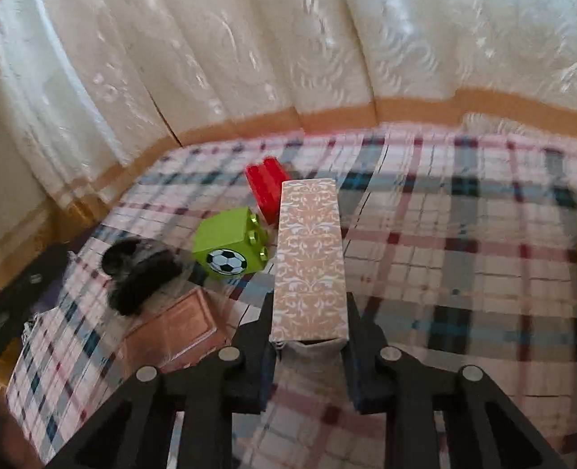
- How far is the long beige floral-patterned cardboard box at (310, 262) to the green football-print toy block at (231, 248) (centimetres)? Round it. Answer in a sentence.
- A straight line from the long beige floral-patterned cardboard box at (310, 262) to the green football-print toy block at (231, 248) would be 8 cm long.
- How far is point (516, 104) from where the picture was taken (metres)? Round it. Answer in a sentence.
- Point (516, 104) has a depth from the camera of 0.17 m.
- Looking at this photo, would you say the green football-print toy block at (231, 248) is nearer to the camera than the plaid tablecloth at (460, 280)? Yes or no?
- No
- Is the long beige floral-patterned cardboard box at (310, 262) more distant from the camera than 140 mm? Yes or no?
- No
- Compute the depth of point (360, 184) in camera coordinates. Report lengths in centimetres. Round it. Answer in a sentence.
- Point (360, 184) has a depth from the camera of 20 cm.
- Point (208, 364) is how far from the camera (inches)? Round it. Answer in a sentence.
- In camera coordinates, point (208, 364) has a depth of 3 in.
